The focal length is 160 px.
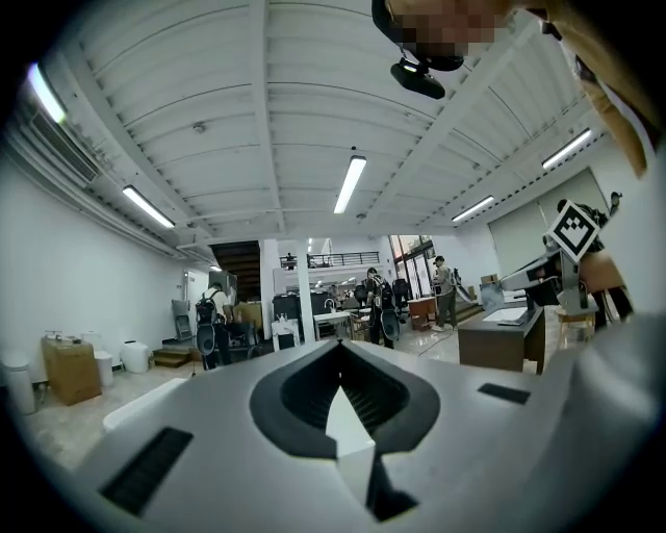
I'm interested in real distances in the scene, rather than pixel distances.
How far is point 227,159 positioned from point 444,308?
4.624 metres

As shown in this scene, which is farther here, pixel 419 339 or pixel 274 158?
pixel 419 339

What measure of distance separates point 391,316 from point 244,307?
282.9 cm

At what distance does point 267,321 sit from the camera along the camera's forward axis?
311.8 cm

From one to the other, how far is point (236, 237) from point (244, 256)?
2.621ft

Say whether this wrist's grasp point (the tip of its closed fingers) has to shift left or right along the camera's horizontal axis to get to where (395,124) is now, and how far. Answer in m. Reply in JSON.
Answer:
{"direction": "right", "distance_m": 0.675}

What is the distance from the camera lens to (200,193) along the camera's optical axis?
1871 mm

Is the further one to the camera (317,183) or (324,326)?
(324,326)

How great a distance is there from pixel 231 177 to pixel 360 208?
7.755 ft

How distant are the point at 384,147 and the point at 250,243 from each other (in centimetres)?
350.2

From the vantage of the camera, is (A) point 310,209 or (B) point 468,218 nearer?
(A) point 310,209

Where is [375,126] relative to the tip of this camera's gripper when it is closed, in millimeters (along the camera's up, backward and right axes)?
(1603, -1279, 435)

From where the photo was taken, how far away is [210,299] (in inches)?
78.55

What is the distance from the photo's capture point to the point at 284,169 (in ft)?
6.160

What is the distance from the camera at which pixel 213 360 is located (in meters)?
1.815

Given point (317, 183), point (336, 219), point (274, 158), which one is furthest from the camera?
point (336, 219)

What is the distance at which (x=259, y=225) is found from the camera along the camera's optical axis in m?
3.187

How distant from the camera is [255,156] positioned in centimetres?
157.8

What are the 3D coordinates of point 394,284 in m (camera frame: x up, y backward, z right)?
(-0.551, -4.238, 1.671)

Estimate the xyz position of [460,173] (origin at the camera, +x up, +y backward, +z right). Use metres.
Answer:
(1.611, -2.088, 2.189)

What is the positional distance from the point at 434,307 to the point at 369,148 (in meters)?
3.624

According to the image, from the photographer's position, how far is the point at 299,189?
2.341 metres

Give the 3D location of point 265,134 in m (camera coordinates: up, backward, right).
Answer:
(1.270, -1.196, -0.676)

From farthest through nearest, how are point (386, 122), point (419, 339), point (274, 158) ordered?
point (419, 339) > point (274, 158) > point (386, 122)

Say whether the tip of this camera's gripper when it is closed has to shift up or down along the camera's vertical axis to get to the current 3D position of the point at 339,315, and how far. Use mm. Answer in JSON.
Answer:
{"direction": "down", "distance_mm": 920}

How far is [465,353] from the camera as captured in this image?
817 mm

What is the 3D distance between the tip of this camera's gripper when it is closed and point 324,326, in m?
3.361
